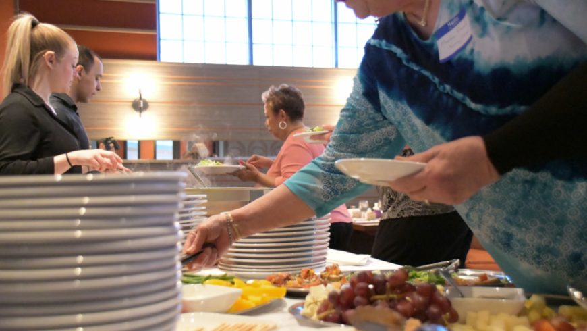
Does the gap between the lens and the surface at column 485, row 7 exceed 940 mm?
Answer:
yep
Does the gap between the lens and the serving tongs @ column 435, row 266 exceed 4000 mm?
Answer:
nope
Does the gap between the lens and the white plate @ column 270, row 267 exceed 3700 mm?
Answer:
nope
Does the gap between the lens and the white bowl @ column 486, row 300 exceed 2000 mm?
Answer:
nope
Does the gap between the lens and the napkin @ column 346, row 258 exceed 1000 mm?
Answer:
yep
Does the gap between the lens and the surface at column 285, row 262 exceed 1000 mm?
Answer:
yep
